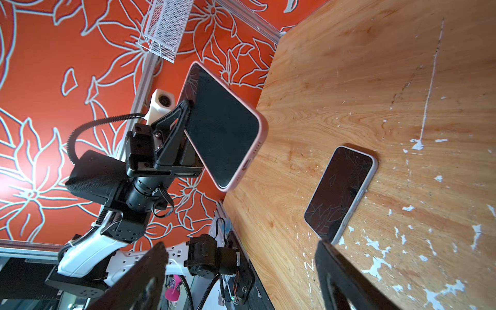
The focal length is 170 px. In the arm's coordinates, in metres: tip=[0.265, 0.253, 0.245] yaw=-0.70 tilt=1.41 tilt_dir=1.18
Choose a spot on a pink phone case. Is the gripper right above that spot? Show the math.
Pink phone case: at (259, 140)
Spot straight below the gripper: (438, 282)
Error right in the image ~ 0.016 m (measured in the arm's xy plane; from this camera angle, the point appears left of the landing spot)
Error up in the image ~ 0.070 m
Image right, in the arm's axes = (cos(yaw), sin(yaw)) = (cos(-0.70), sin(-0.70)) = (0.765, -0.644)
Image up, in the arm's axes = (-sin(yaw), cos(yaw)) = (0.644, 0.765)
Move = error right * image right + error up * image up = 0.016 * (0.765, -0.644) + 0.070 * (0.644, 0.765) = (0.057, 0.043) m
Goal = tip + move = (0.265, 0.253) + (0.057, 0.043) = (0.322, 0.296) m
Length of the move = sqrt(0.057**2 + 0.043**2) = 0.071 m
Lined up (within 0.02 m)? 0.071 >= 0.02, so no
